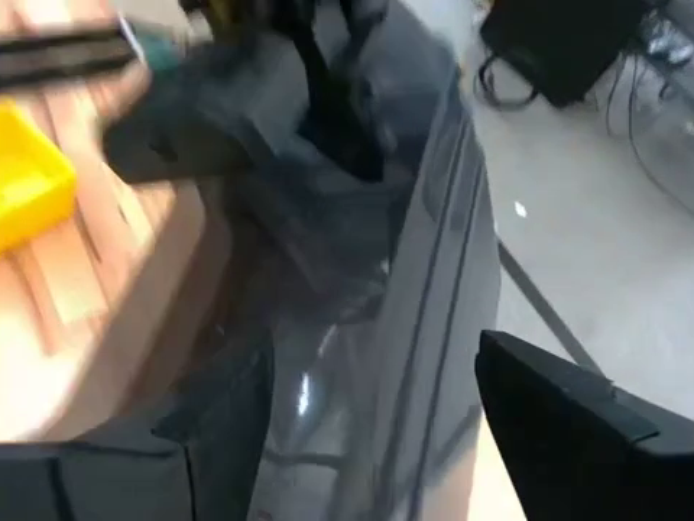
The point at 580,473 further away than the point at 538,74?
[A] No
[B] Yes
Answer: A
